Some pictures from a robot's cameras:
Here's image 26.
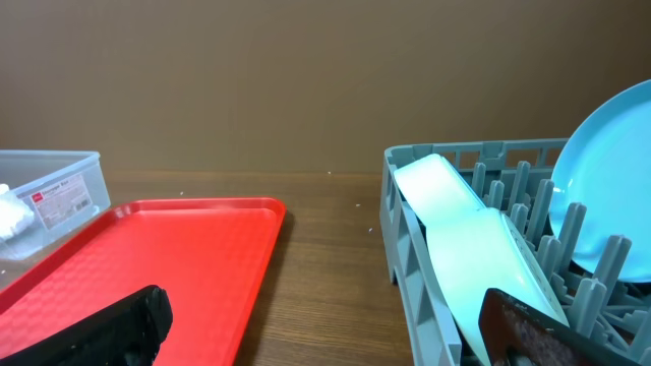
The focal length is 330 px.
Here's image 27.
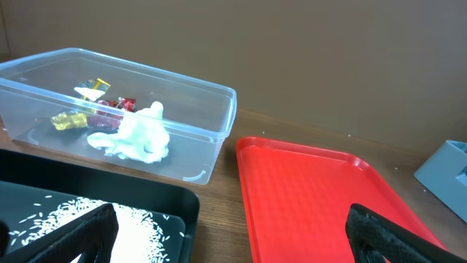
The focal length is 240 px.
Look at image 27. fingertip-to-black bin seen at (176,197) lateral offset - left by 67 millimeters
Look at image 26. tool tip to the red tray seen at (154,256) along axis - 283 millimeters
